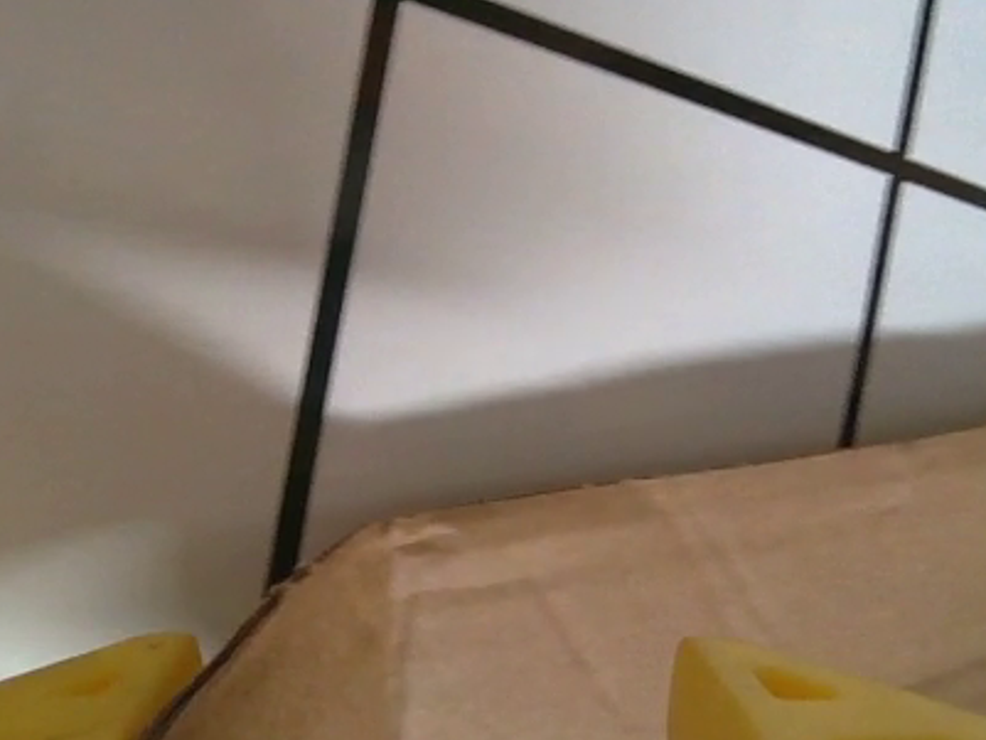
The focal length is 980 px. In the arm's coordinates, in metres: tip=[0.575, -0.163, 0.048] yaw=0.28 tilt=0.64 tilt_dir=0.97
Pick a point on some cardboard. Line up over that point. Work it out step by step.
Cardboard: at (424, 733)
Where the gripper would land: (324, 598)
Error right in the picture ~ 0.016 m
Error up in the picture ~ -0.021 m
Picture right, in the arm's axes = (cos(yaw), sin(yaw)) = (cos(0.28), sin(0.28)) = (0.961, 0.276)
Picture up, in the arm's axes = (-sin(yaw), cos(yaw)) = (-0.276, 0.961)
Move = error right * picture right + error up * picture up = 0.016 * (0.961, 0.276) + (-0.021) * (-0.276, 0.961) = (0.021, -0.016) m
Goal = tip + move = (0.575, -0.163) + (0.021, -0.016) = (0.596, -0.179) m
Length of the move = sqrt(0.021**2 + (-0.016)**2) = 0.026 m
Lined up to begin with (within 0.02 m)? 0.026 >= 0.02, so no
